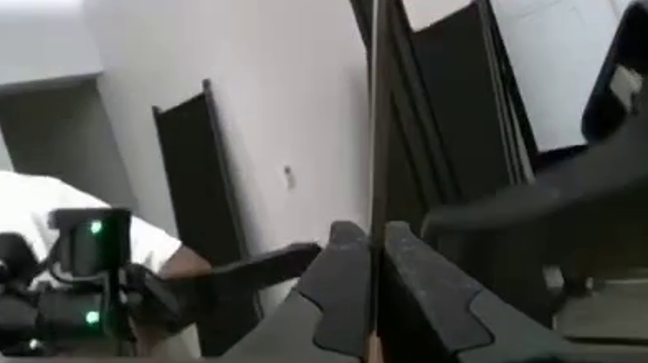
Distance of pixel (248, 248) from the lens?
About 274.7 centimeters from the camera.
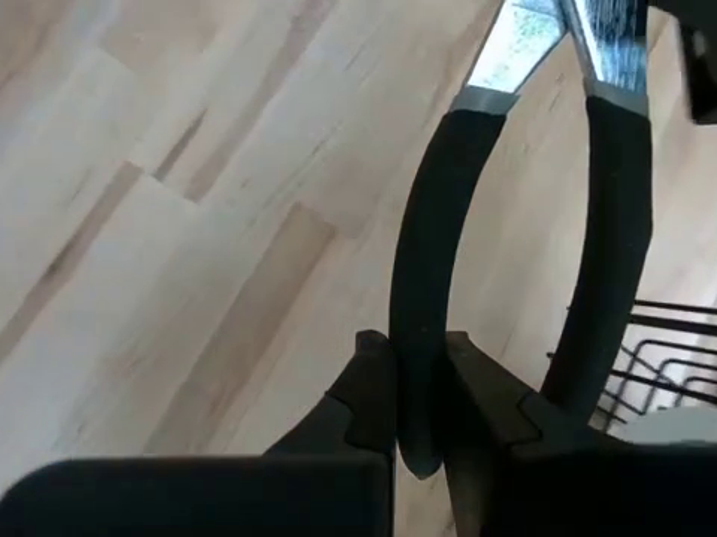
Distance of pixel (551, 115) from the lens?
About 34.7 centimeters from the camera.
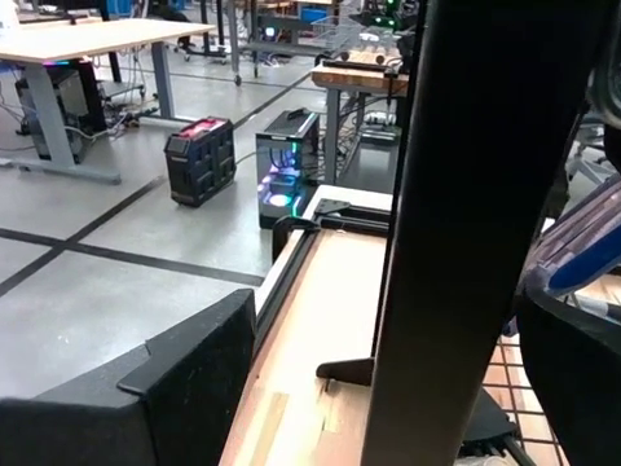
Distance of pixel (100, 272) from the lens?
About 196.0 centimeters from the camera.
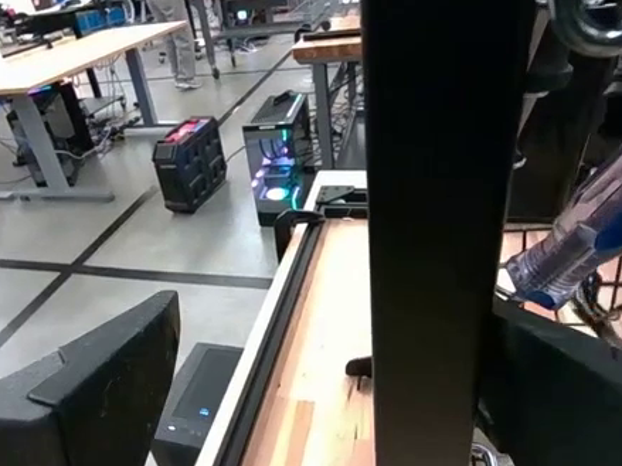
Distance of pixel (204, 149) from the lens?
About 254.7 centimeters from the camera.
